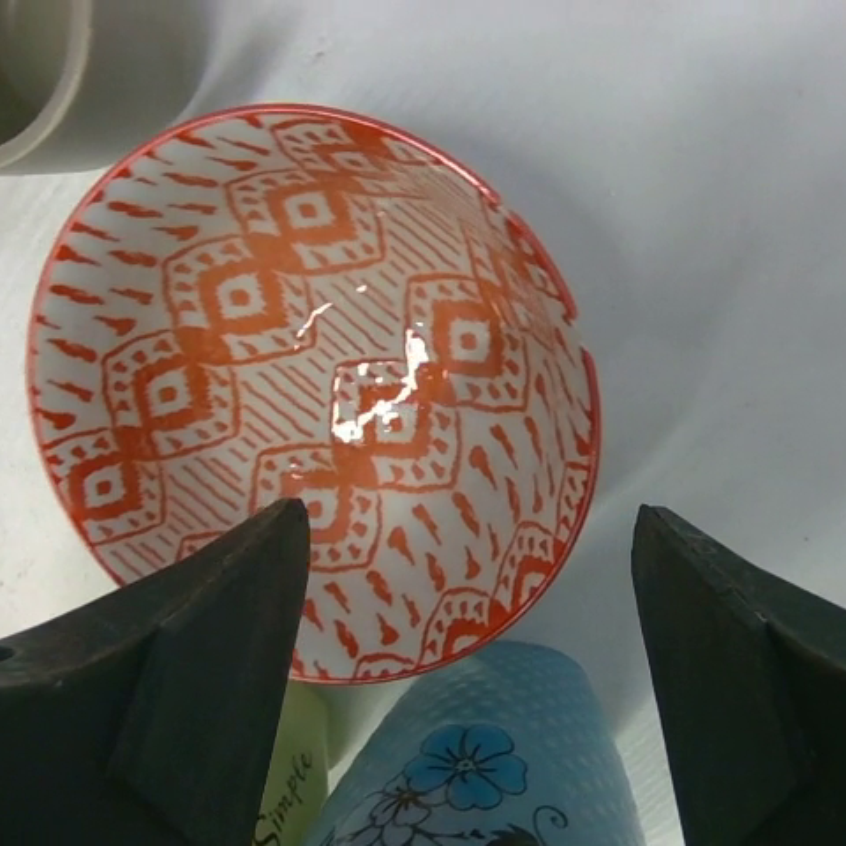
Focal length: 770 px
lateral correction for the orange dotted plate at 305,339 (millimeters; count left as positive): 42
the orange dotted plate at 305,339 approach-axis distance ahead of gripper (millimeters): 59
sideways move to the blue mug at 487,767 (millimeters; positive means left): -4
